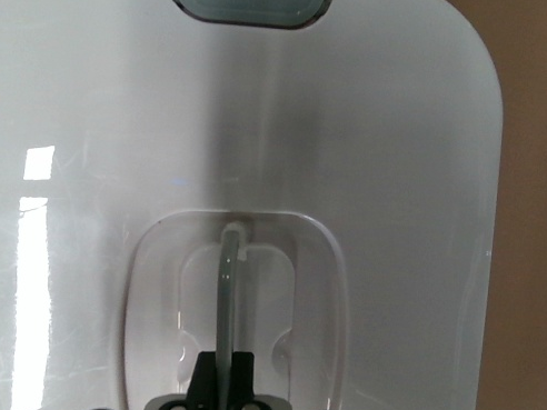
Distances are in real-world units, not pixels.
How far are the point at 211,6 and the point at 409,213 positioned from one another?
0.121 metres

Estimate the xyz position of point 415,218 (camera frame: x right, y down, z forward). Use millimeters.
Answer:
(64, 6, 197)

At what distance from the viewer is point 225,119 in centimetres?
17.6

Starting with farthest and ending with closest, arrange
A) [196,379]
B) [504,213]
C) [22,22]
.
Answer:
[504,213] > [22,22] > [196,379]

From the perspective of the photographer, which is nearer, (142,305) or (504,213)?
(142,305)

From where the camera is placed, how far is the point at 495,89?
20.0cm

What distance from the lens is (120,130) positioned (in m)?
0.168

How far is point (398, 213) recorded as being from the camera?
19.5 centimetres

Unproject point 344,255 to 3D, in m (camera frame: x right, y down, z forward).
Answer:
(0.030, 0.022, 0.189)

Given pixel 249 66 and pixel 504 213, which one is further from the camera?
pixel 504 213

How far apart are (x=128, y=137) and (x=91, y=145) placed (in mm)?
15

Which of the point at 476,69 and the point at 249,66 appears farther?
the point at 476,69

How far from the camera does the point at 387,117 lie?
0.190 meters

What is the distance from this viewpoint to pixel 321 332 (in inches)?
7.44

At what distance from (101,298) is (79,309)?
0.40 inches

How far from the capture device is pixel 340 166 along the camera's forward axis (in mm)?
188

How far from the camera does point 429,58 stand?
191mm

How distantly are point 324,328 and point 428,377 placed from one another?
2.45 inches

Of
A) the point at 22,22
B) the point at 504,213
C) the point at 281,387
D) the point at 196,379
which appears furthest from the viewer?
the point at 504,213

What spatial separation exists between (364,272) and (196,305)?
0.075 m

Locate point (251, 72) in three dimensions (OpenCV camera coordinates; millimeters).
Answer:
(-9, -54, 176)

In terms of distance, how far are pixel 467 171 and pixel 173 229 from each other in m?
0.134

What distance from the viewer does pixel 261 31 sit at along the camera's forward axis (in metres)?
0.176
